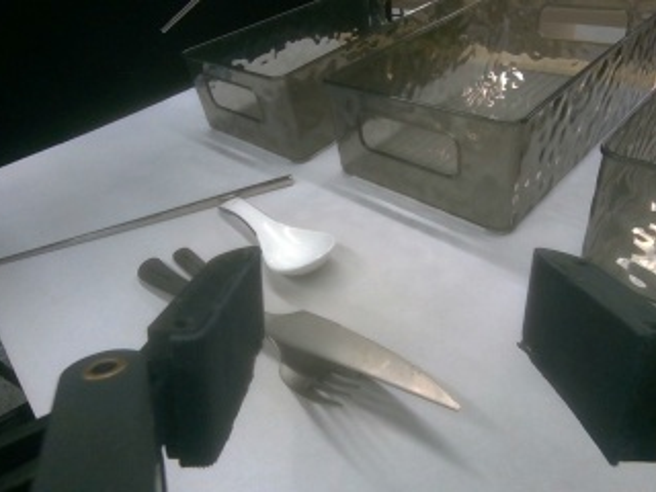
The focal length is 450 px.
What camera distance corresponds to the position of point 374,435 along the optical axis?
0.195 metres

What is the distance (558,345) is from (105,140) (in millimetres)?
517

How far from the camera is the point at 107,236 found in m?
0.354

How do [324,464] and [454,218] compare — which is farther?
[454,218]

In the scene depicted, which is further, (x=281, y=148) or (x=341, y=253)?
(x=281, y=148)

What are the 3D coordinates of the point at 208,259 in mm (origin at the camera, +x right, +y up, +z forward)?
(-82, -9, 311)

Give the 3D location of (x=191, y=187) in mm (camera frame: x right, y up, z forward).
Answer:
(-116, 50, 389)

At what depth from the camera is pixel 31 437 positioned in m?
0.059

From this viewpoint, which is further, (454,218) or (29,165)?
(29,165)

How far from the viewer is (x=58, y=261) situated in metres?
0.342

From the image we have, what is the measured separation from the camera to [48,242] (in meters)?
0.362

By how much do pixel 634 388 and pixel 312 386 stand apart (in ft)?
0.561

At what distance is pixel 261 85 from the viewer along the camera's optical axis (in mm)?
352

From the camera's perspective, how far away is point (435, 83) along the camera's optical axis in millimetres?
405

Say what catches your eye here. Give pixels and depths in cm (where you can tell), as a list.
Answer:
- white spoon [281, 240]: 30.0 cm
- fork [316, 386]: 22.0 cm
- knife [361, 355]

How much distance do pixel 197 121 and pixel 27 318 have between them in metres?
0.270

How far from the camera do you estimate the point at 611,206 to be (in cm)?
20.2

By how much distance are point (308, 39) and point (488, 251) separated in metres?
0.369
